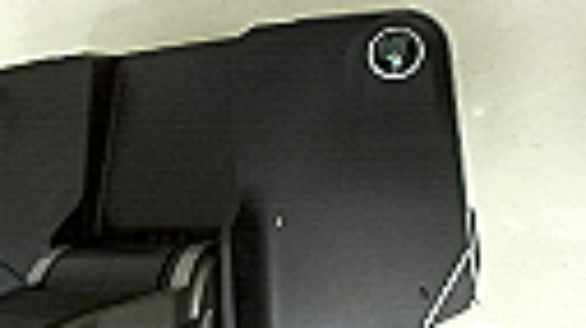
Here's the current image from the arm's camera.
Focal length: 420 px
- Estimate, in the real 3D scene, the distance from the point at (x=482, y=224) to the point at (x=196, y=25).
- About 59.8cm
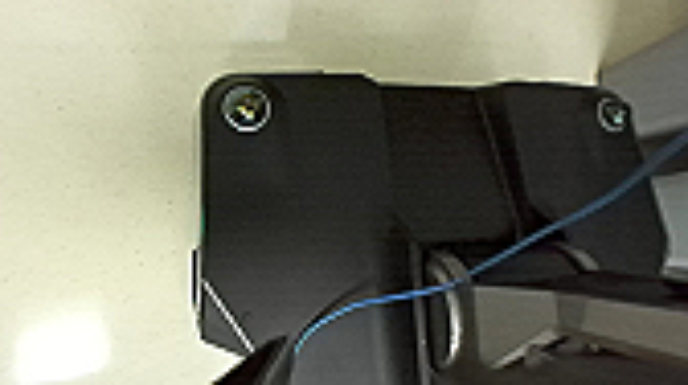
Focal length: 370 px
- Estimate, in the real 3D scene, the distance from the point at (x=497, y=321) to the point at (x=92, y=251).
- About 65.4cm
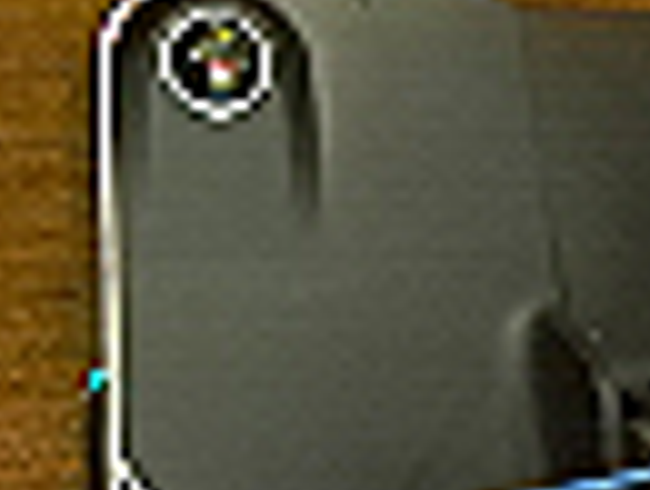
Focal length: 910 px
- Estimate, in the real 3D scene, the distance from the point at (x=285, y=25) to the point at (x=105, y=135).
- About 10.8cm
